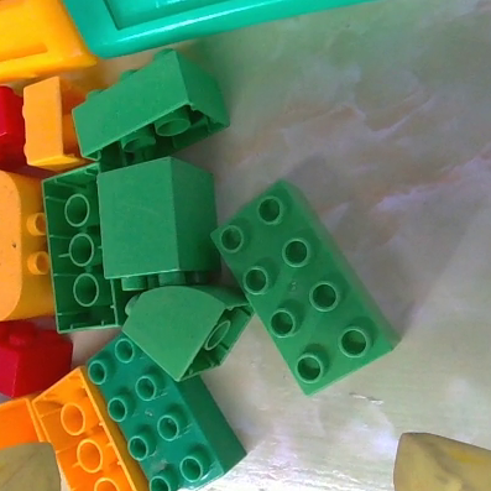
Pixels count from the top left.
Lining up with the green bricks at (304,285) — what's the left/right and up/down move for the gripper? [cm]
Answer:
right: 2.6 cm; up: 0.5 cm
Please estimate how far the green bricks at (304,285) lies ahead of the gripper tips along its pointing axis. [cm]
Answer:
roughly 6.7 cm
